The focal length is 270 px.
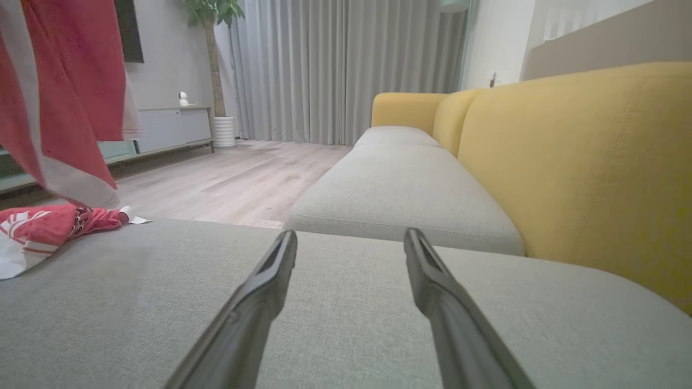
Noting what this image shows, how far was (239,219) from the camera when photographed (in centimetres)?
137.8

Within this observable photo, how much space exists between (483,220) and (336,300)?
44.7 centimetres

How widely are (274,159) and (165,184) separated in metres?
1.080

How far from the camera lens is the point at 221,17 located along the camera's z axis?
2676 mm

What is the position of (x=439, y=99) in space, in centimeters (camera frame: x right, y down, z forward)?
(88.3, -111.4, 252.4)

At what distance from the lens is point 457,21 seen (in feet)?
9.854

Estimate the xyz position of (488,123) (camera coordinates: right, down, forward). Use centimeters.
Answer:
(54.8, -35.6, 101.5)

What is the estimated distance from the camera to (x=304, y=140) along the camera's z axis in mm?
3832

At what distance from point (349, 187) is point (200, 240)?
1.331ft

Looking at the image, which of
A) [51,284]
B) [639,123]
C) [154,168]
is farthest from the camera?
[154,168]

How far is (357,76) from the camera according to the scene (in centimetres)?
339.3

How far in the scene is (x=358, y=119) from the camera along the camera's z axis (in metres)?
3.579

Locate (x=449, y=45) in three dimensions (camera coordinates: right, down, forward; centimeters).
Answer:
(121.7, -202.2, 310.0)

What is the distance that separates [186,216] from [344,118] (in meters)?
2.702

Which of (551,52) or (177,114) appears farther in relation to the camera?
(177,114)

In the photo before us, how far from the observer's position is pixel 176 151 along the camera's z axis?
2981 mm

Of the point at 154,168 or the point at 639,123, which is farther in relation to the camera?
the point at 154,168

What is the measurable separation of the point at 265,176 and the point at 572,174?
194.9 cm

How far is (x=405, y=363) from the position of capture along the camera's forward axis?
21.9cm

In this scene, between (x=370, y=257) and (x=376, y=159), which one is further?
(x=376, y=159)

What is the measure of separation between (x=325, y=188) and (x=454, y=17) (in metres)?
3.419

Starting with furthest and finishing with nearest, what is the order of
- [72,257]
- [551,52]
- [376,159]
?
[551,52] → [376,159] → [72,257]

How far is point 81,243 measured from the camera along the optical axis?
0.390m
